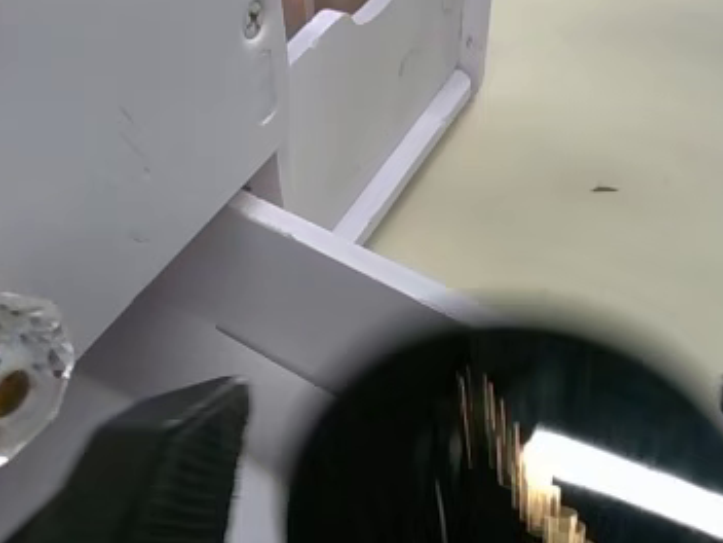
Prompt: How far from the camera would you say point x=590, y=515 is in cm? Leave out the unit.
Response: 7

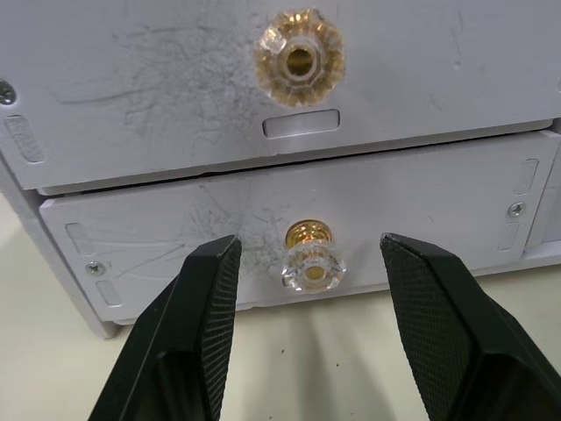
Prompt: How far from the camera would you say point x=527, y=92 is in cm? Leave out the unit.
Response: 9

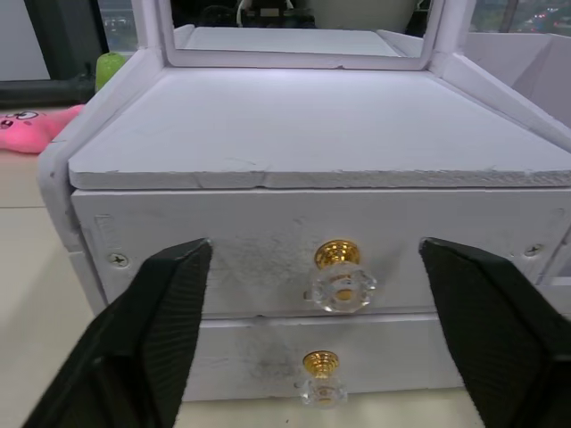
Prompt: How far from the camera would you say point x=523, y=201 is in cm? Leave out the unit.
Response: 10

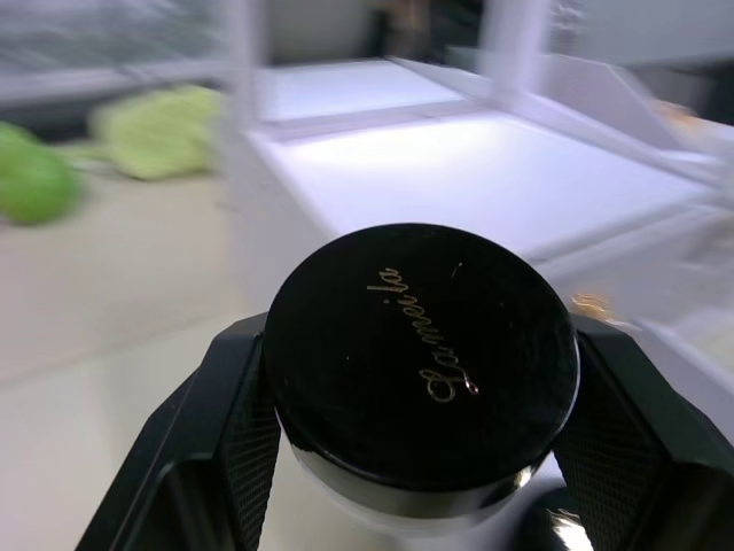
Prompt: How far from the camera would you say point x=713, y=344 is in cm? Leave out the unit.
Response: 27

